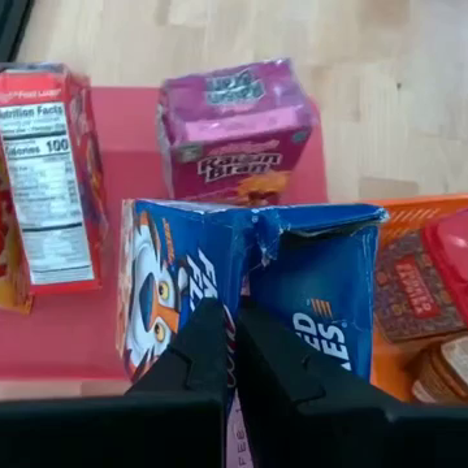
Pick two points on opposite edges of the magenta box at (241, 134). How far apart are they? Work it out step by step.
Physical span ≈ 7.5 cm
Endpoints: (162, 141), (312, 128)
Apparent span = √((312 - 162)² + (141 - 128)²) = 151 px
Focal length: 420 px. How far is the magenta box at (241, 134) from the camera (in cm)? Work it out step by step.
Distance = focal length · physical span / apparent span = 420 · 7.5 / 151 = 20.9 cm
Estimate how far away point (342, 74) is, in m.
0.366
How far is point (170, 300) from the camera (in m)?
0.125
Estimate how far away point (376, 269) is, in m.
0.281
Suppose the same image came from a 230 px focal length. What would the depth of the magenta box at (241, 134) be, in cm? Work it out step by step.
Distance = focal length · physical span / apparent span = 230 · 7.5 / 151 = 11.4 cm
